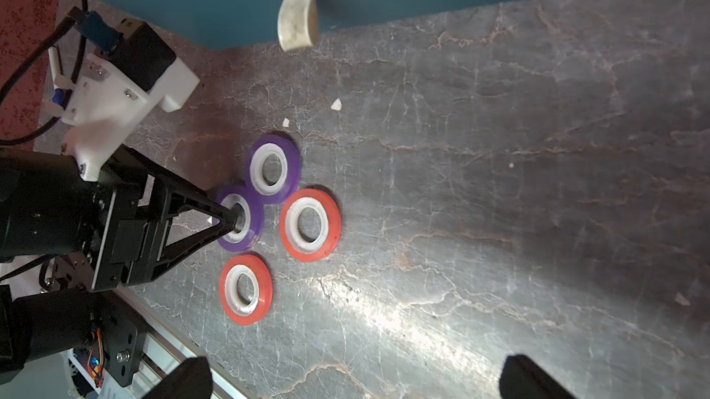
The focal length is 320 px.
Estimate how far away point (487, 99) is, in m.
0.191
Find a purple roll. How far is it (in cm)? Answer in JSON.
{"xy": [273, 145], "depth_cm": 25.6}
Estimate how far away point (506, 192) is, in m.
0.185
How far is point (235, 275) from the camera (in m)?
0.272
